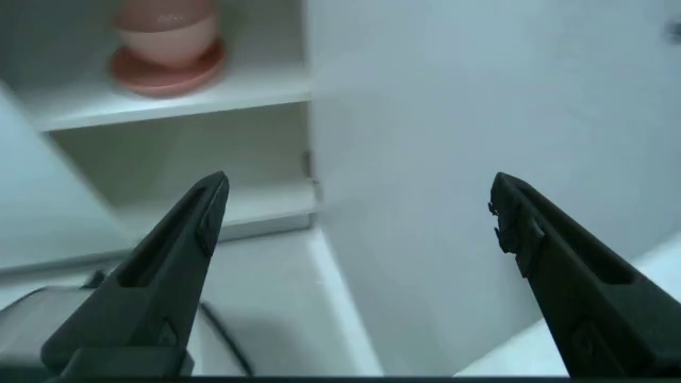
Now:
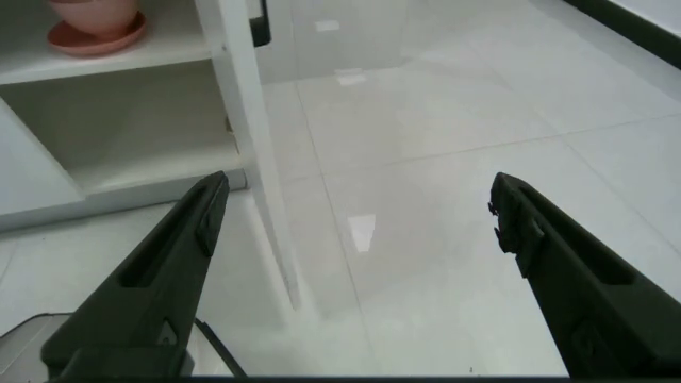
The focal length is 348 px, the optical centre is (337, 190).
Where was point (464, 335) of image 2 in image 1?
out of view
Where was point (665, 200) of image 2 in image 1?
out of view
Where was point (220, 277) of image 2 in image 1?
[291, 340]
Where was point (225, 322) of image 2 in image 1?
out of view
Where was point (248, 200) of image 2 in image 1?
[314, 243]
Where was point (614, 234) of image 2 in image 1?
out of view
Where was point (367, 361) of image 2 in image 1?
out of view
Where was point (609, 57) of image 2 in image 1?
out of view
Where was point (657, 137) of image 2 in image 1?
out of view
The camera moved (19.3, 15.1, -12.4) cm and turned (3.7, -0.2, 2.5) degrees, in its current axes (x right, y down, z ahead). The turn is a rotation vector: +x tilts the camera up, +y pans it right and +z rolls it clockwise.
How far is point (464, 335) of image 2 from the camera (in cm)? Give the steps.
In image 1: out of view, so can't triangulate
Estimated depth ≈ 72.1 cm
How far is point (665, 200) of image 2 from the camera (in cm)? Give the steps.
In image 1: out of view, so can't triangulate
Estimated depth ≈ 94.4 cm
